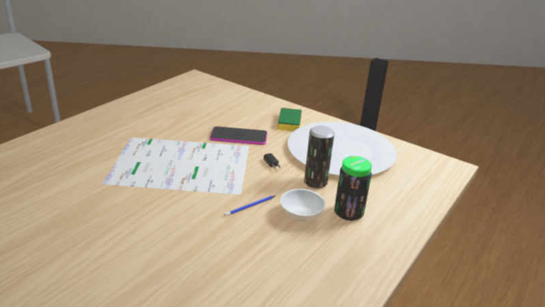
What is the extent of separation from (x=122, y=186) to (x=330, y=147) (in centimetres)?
45.0

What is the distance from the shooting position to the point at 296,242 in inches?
36.84

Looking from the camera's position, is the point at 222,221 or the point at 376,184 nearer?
the point at 222,221

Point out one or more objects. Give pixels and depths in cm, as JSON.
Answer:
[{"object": "jar", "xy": [353, 188], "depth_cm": 95.7}, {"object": "phone", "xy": [239, 135], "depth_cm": 126.5}, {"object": "can", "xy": [319, 156], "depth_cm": 104.9}, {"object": "bowl", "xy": [302, 205], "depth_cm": 103.0}]

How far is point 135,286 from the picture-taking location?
2.682 feet

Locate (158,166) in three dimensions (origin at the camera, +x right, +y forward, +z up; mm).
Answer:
(-261, 1134, -29)

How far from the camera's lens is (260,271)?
86.5 centimetres

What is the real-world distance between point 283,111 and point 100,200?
562mm

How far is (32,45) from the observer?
98.22 inches

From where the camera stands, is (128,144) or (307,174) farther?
(128,144)

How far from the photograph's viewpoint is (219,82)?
1578 mm

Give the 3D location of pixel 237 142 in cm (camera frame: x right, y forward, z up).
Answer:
(-8.8, 124.7, 2.7)

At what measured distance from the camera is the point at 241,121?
1.35m

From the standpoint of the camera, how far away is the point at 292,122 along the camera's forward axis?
1313mm

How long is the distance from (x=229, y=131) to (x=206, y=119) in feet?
0.34

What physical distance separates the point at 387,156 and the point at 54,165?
30.46 inches

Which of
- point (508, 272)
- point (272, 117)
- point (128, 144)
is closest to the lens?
point (128, 144)

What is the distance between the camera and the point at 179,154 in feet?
3.88
